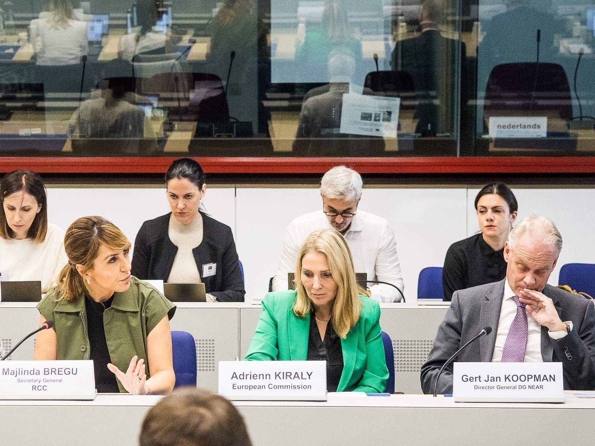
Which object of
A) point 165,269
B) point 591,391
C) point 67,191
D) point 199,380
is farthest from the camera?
point 67,191

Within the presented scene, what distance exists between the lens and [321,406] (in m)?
2.98

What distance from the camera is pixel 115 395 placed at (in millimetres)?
3046

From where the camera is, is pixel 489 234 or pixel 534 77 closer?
pixel 489 234

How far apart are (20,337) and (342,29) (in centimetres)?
314

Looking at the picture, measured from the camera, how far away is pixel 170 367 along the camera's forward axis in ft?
12.7

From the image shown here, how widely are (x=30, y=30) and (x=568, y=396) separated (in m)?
4.62

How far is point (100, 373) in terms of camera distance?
3906 millimetres

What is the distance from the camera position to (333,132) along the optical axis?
6832 mm

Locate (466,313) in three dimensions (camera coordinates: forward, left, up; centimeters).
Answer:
(398, -58, -31)

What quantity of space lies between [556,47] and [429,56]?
0.74 meters

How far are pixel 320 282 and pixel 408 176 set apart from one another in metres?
2.99

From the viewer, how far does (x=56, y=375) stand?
3020 mm

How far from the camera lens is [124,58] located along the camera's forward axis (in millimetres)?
6839

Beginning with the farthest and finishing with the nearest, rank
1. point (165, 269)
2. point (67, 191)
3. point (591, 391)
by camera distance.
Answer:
point (67, 191) → point (165, 269) → point (591, 391)

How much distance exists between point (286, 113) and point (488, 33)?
126cm

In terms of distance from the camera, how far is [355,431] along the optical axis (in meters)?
2.97

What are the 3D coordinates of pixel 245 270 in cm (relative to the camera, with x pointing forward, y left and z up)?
(669, 30, -28)

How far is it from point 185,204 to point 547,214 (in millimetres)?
2285

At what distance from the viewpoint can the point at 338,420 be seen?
2973 millimetres

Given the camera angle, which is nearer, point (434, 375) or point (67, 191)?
point (434, 375)

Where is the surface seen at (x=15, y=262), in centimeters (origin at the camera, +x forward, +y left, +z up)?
(522, 129, -18)

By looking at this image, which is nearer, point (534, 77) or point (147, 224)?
point (147, 224)
